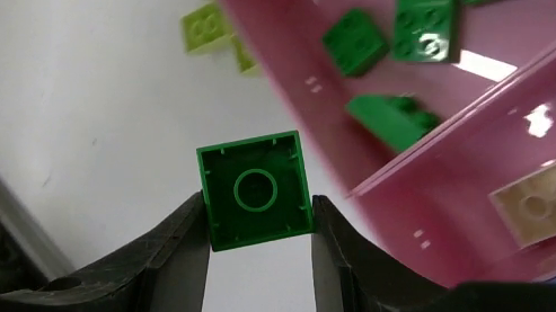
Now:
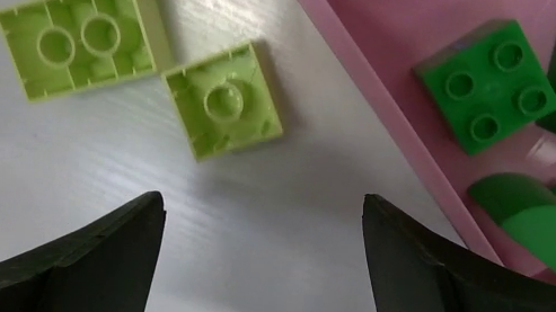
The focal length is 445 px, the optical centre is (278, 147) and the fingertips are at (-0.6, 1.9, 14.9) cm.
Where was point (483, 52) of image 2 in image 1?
[340, 23]
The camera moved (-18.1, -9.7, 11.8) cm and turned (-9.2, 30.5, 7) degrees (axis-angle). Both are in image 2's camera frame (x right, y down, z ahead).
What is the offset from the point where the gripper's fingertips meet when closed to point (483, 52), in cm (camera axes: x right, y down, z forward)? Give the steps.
Match in image 1: (340, 23)
Lens distortion: small
Corrected for the turn = (340, 23) rotated by (9.2, -30.5, -7) degrees = (65, -66)
Parallax in x = 65 − 483 = -418 px
Pixels from centre = 65 − 278 = -213 px
Depth = (focal length × move right − pixels from centre × move ahead) ÷ parallax = (445 × (-18.1) − (-213) × 11.8) ÷ (-418) = (-8054.5 − (-2513.4)) ÷ (-418) = -5541.1 ÷ (-418) = 13.3 cm
Right of the camera = (x − centre x) × depth ÷ focal length = (483 − 278) × 13.3 ÷ 445 = 6.1 cm
Down from the camera = (y − centre y) × depth ÷ focal length = (52 − 147) × 13.3 ÷ 445 = -2.8 cm
Offset = (right, down, depth) − fingertips = (6.1, -2.8, 13.3) − (-0.6, 1.9, 14.9) = (6.7, -4.7, -1.6) cm
Between the fingers? no
